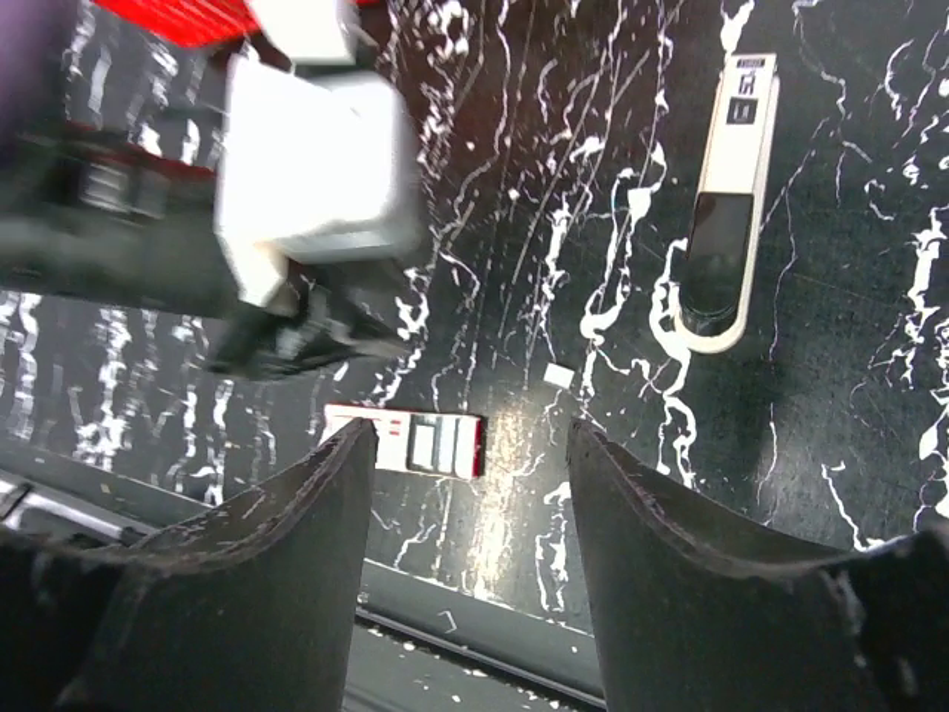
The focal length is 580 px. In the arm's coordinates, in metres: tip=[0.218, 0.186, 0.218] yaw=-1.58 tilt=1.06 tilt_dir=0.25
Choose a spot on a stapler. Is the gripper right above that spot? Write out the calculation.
Stapler: pixel (727, 193)
Where the gripper would land: (631, 438)
Offset right in the image ≈ 0.061 m
Offset up in the image ≈ 0.115 m
Image right, in the arm's axes = (cos(yaw), sin(yaw)) = (cos(-1.58), sin(-1.58)) = (-0.009, -1.000)
Image up, in the arm's axes = (-sin(yaw), cos(yaw)) = (1.000, -0.009)
Move = offset right × image right + offset up × image up = 0.061 × (-0.009, -1.000) + 0.115 × (1.000, -0.009) = (0.114, -0.062) m
Goal = tip + move = (0.218, 0.186) + (0.114, -0.062) = (0.332, 0.124) m
Length of the move = √(0.114² + (-0.062)²) = 0.130 m
Lined up (within 0.02 m)? 0.130 ≥ 0.02, so no
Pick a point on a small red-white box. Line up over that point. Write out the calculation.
Small red-white box: pixel (408, 441)
Where the gripper would land: (631, 438)
Offset right in the image ≈ -0.140 m
Offset up in the image ≈ 0.000 m
Image right, in the arm's axes = (cos(yaw), sin(yaw)) = (cos(-1.58), sin(-1.58)) = (-0.009, -1.000)
Image up, in the arm's axes = (-sin(yaw), cos(yaw)) = (1.000, -0.009)
Move = offset right × image right + offset up × image up = -0.140 × (-0.009, -1.000) + 0.000 × (1.000, -0.009) = (0.001, 0.140) m
Goal = tip + move = (0.218, 0.186) + (0.001, 0.140) = (0.219, 0.326) m
Length of the move = √(0.001² + 0.140²) = 0.140 m
Lined up to begin with (within 0.02 m)? 0.140 ≥ 0.02, so no
